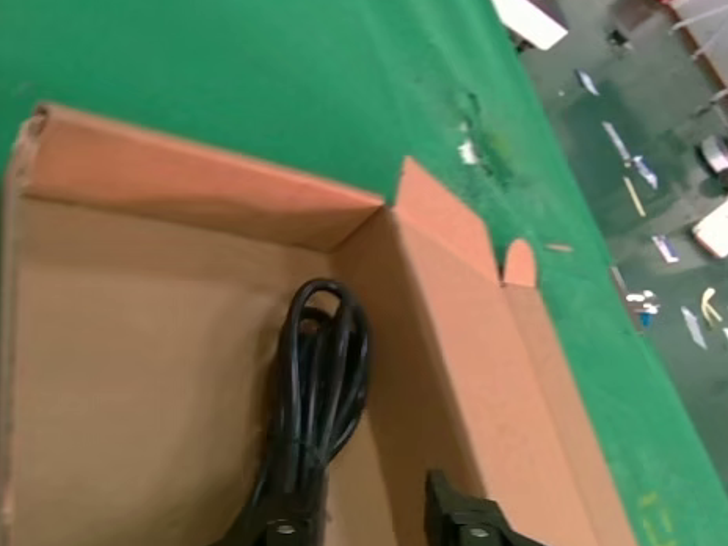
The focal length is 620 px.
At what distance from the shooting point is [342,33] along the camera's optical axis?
503 mm

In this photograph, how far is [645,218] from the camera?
129.26 inches

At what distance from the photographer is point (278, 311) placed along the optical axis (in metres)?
0.313

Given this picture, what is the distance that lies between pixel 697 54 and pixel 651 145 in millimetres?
3699

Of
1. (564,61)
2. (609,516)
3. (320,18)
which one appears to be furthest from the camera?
(564,61)

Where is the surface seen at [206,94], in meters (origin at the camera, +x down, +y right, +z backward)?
(-0.103, -0.091, -0.351)

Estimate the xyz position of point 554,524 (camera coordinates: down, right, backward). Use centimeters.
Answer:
(13.7, 10.4, -33.9)

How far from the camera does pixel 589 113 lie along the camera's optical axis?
11.635ft

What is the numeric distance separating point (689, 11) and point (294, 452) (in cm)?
838.8

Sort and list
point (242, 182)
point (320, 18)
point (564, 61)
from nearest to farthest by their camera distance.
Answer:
point (242, 182) → point (320, 18) → point (564, 61)

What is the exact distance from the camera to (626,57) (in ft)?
16.312

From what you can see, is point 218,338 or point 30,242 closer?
point 30,242

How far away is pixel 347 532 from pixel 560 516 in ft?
0.471

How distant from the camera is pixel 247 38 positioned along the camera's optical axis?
40.7cm

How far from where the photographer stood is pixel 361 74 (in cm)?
48.9

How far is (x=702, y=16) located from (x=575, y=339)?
7966 millimetres

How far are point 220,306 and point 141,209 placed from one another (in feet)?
0.188

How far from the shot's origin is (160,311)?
0.265 m

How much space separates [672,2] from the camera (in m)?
7.208

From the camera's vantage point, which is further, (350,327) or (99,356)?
(350,327)

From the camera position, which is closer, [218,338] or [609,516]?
[218,338]

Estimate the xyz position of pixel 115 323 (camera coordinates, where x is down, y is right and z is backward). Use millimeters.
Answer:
(21, -101, -248)

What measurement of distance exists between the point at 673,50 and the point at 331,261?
7383 mm
